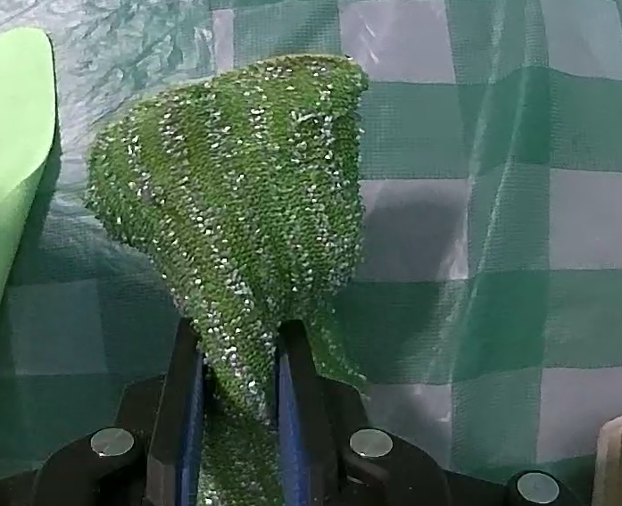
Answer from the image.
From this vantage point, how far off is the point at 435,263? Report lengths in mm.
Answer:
157 millimeters
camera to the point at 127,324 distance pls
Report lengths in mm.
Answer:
160 millimeters
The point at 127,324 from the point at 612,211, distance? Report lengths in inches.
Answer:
6.0 inches
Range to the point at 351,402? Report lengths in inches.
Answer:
3.8 inches
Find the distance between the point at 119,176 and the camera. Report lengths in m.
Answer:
0.103 meters
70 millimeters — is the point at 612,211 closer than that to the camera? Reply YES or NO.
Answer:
NO
